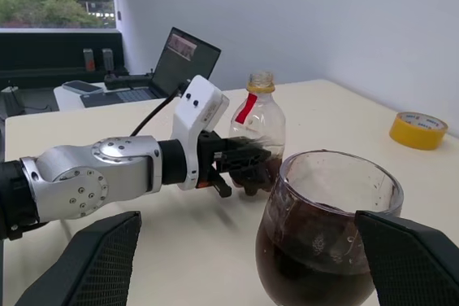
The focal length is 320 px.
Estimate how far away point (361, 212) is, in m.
0.104
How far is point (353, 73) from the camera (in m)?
0.754
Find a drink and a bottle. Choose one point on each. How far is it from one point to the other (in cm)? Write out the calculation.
Drink: pixel (313, 294), depth ≈ 16.2 cm
Bottle: pixel (257, 120), depth ≈ 35.5 cm
Offset across the image ≈ 13.0 cm
Depth offset = 35.5 − 16.2 = 19.3 cm
Total distance = √(offset across the image² + depth offset²) = √(13.0² + 19.3²) = 23.3 cm
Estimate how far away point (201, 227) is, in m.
0.358
